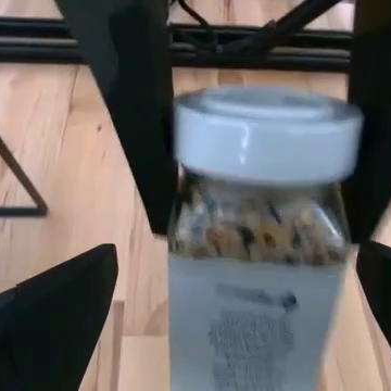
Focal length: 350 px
(1) From the hand camera, give the white-lidded jar at pixel <263, 217>'s vertical offset from the gripper centerline. In centimeters, please. Positive means down.
Solution: -2.6
